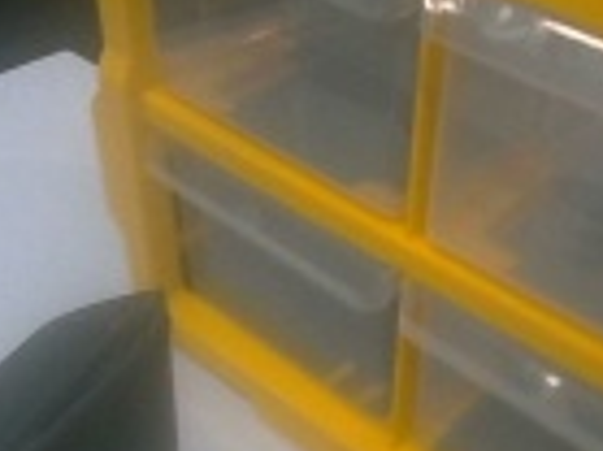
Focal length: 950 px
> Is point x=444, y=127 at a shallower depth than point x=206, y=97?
yes
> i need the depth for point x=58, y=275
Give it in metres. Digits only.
0.453
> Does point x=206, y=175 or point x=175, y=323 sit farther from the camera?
point x=175, y=323
